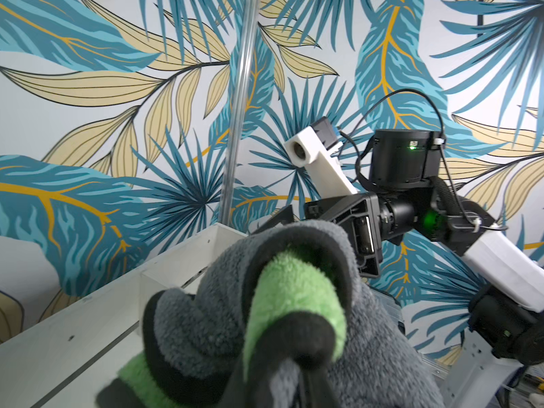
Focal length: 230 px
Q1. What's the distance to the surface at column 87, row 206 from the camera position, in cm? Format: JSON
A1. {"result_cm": 47.0}

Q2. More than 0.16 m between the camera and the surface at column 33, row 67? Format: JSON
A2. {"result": true}

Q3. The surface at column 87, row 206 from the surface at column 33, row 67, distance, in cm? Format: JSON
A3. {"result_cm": 23.1}

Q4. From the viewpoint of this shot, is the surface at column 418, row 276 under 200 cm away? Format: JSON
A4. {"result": true}

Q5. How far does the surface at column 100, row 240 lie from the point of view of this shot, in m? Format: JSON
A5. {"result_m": 0.516}

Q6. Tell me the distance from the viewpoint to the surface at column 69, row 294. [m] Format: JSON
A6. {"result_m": 0.488}

